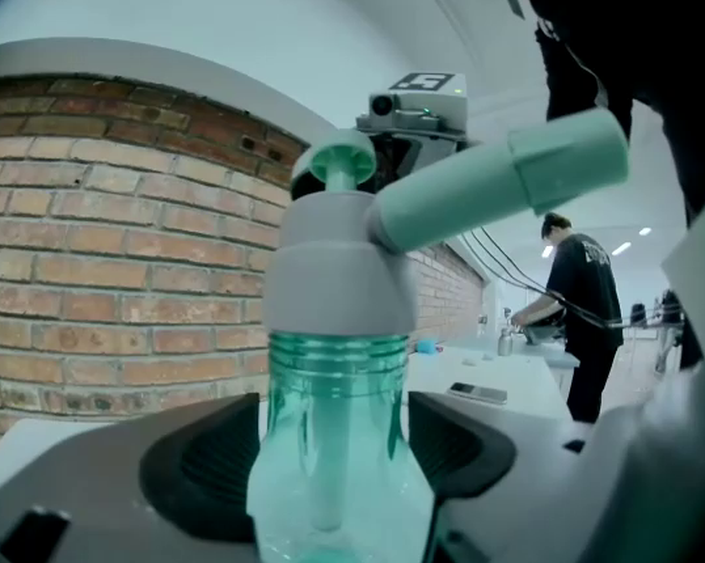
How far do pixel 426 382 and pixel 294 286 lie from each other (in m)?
0.646

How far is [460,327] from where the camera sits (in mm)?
1619

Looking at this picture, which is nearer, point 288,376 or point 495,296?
point 288,376

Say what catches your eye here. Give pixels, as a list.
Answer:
- teal nozzle (497,180)
- clear teal spray bottle (333,409)
- person (582,291)

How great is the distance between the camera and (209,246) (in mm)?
344

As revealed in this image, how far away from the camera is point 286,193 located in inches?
19.24

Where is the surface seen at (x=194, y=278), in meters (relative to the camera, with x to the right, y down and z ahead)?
(-0.306, -0.012, 0.319)

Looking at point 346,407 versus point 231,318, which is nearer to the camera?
point 346,407

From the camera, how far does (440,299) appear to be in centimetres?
126.9

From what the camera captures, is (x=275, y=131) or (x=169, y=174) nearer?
(x=169, y=174)

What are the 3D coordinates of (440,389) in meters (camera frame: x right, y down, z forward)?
(0.268, 0.316, 0.515)

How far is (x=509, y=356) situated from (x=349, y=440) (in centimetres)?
117.2

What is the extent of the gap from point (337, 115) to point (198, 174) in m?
0.371

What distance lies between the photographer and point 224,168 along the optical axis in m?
0.370

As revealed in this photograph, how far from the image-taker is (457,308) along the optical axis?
1.573 meters

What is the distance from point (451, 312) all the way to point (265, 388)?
1412mm

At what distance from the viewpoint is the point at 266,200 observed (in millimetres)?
447

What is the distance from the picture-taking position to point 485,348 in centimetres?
103.1
